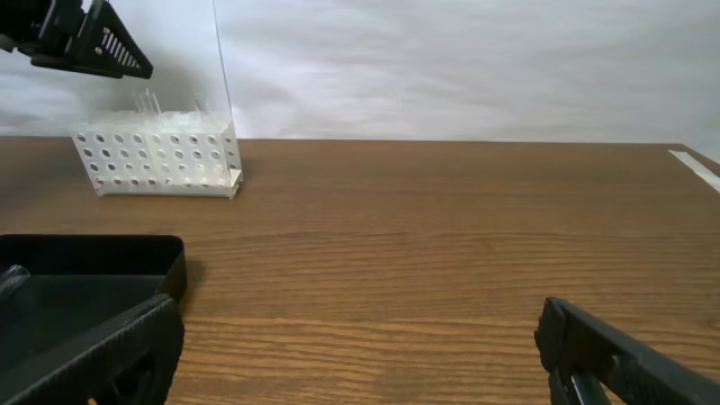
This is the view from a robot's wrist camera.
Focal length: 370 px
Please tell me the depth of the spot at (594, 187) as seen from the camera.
50.3 centimeters
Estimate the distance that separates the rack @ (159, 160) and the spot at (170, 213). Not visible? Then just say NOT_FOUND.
6.7 centimeters
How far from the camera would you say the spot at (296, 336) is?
29.2 centimeters
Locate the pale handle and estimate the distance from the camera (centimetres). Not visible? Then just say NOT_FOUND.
NOT_FOUND
